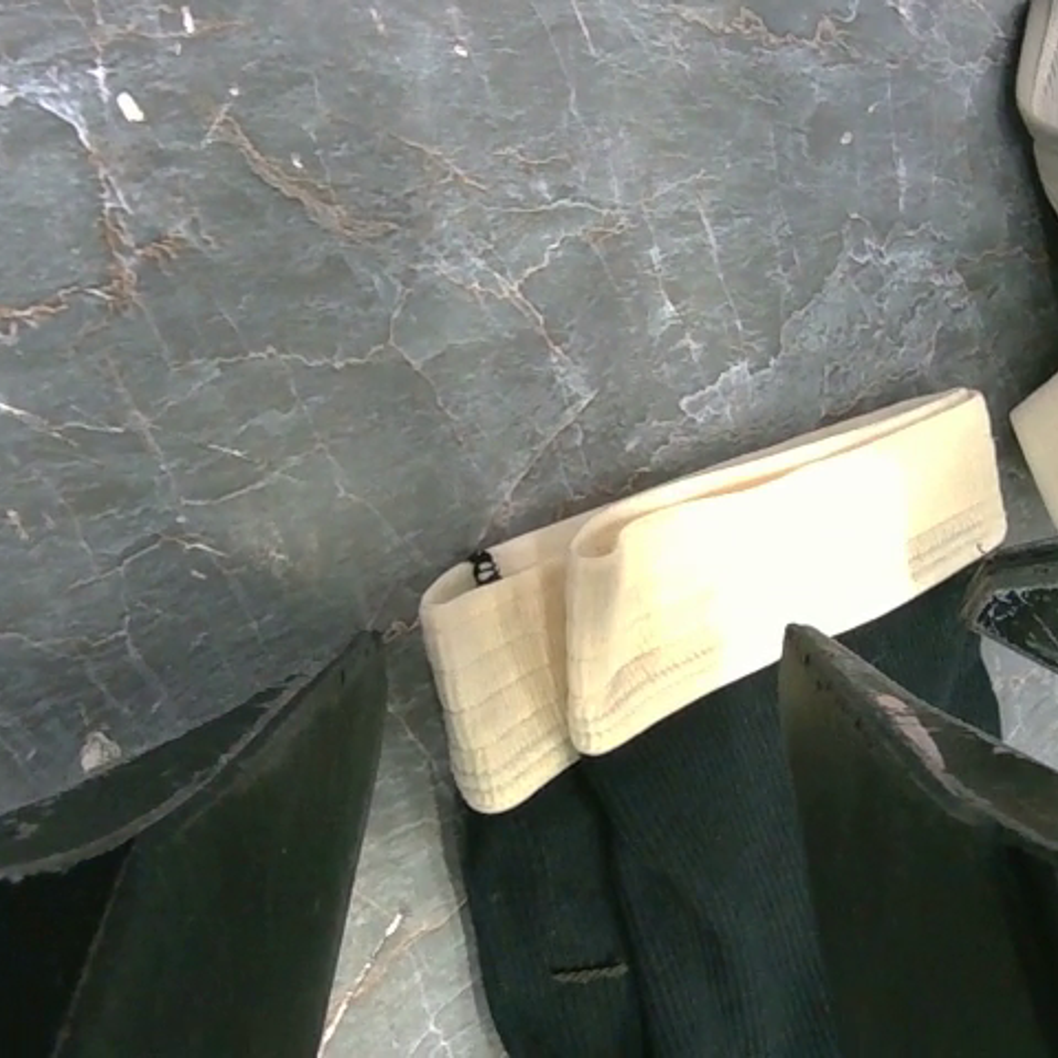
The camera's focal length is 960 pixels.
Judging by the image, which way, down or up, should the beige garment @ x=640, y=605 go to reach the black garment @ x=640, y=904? down
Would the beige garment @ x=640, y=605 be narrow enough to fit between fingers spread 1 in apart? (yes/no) No.
